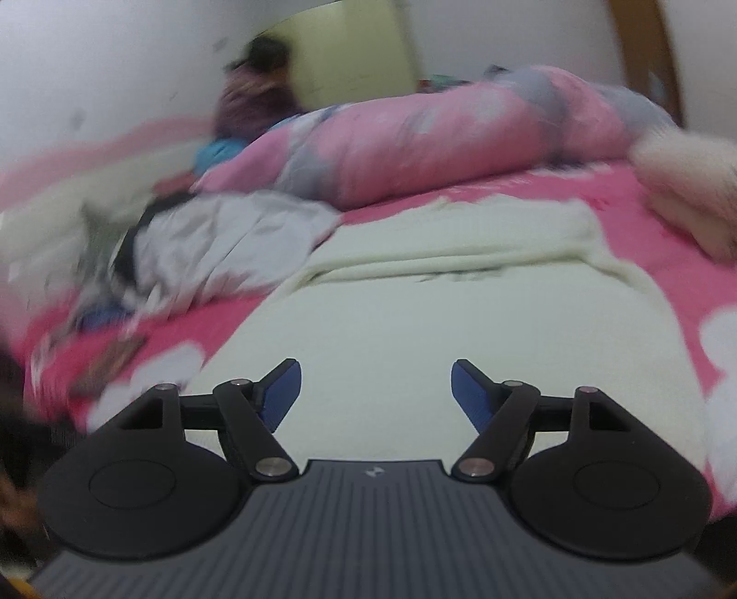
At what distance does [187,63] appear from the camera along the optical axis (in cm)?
149.8

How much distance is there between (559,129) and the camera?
0.722 m

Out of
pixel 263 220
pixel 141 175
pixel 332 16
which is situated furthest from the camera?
pixel 332 16

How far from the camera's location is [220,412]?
0.078 metres

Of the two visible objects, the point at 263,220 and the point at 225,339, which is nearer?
the point at 225,339

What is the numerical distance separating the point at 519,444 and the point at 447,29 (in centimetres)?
283.8

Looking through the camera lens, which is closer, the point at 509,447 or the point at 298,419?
the point at 509,447

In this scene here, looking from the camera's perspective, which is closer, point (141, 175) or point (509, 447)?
point (509, 447)

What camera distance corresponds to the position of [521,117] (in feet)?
2.282

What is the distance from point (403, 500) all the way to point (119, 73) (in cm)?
195.7

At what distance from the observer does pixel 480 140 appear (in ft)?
2.354

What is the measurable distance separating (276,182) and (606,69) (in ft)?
8.709

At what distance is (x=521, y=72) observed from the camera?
721 mm

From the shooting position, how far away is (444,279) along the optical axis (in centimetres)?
36.7

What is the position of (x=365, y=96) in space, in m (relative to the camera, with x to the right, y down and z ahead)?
(-0.063, -1.291, 2.093)

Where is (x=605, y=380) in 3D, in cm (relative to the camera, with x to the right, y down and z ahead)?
(14.8, 6.1, 17.9)

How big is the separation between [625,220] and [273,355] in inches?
20.16

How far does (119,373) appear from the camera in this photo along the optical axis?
1.183ft

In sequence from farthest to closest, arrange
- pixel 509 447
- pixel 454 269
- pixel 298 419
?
1. pixel 454 269
2. pixel 298 419
3. pixel 509 447

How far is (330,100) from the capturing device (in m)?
2.141

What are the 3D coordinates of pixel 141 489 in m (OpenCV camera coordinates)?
(-0.041, 0.036, 0.043)

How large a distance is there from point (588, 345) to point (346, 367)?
18.8cm

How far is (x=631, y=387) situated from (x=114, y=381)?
0.537 meters
